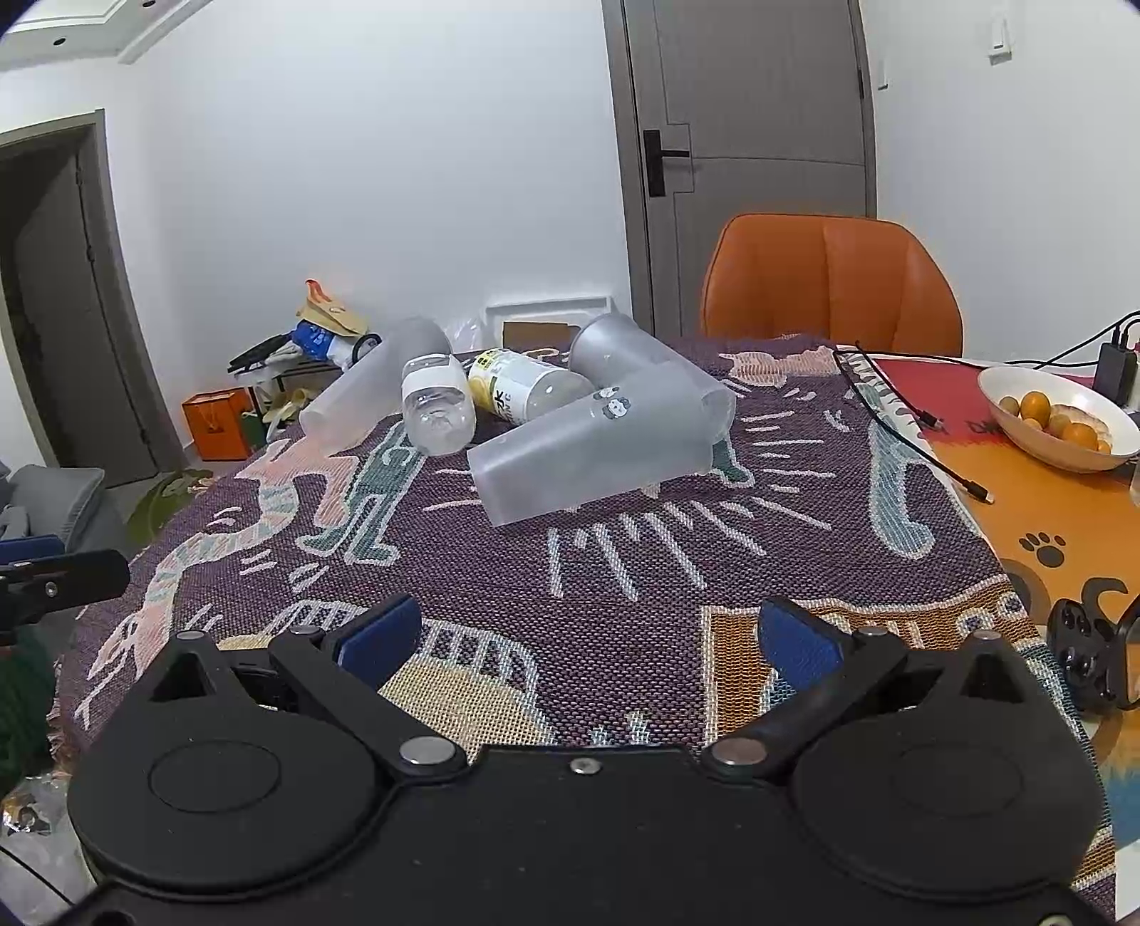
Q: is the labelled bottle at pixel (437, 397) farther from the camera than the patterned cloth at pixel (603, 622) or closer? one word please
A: farther
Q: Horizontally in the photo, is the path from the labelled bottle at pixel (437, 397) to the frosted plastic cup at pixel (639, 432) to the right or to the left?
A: right
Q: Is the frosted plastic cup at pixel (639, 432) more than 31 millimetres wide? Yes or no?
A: yes
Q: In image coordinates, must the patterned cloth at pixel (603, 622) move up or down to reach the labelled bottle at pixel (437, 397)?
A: up
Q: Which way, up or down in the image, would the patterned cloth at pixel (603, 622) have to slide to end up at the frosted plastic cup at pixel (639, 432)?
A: up
